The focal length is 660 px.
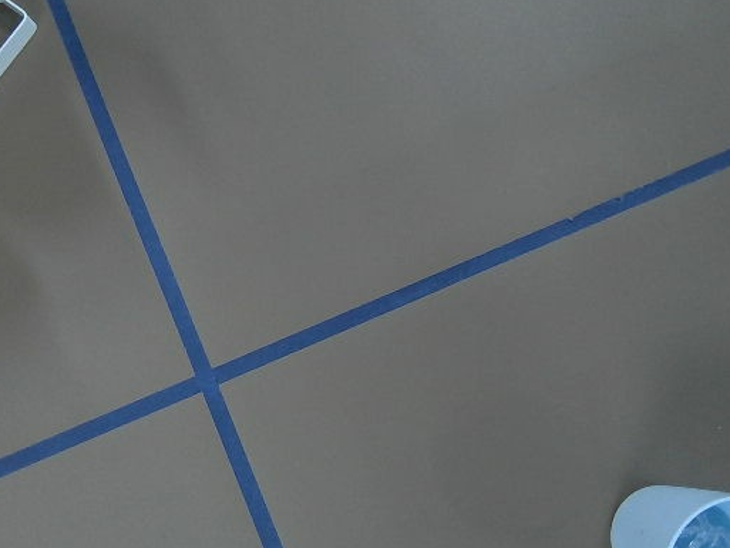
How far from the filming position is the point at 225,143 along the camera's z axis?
1.297ft

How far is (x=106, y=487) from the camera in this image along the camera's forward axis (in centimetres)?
36.6

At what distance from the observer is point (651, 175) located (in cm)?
40.3

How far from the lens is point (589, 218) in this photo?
0.398 m

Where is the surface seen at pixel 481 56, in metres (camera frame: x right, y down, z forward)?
(0.071, -0.133, 0.409)

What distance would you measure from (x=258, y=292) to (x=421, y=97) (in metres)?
0.153

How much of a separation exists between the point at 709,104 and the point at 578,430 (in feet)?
0.702

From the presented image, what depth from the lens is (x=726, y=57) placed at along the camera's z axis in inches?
16.36

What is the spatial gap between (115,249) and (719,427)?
365mm

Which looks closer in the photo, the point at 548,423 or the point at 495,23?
the point at 548,423

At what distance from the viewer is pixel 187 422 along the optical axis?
1.223 feet

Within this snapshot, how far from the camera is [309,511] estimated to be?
36.9cm

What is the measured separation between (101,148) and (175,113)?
0.159 ft

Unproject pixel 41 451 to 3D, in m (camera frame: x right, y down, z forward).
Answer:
(-0.183, 0.101, 0.367)

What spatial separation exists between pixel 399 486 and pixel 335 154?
19.7cm

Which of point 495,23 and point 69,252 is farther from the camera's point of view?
point 495,23

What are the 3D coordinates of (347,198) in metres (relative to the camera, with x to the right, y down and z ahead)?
(-0.010, -0.045, 0.394)

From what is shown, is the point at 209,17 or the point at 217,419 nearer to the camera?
the point at 217,419

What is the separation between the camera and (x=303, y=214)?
392mm

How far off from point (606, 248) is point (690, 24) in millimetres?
152

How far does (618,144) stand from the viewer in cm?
40.5
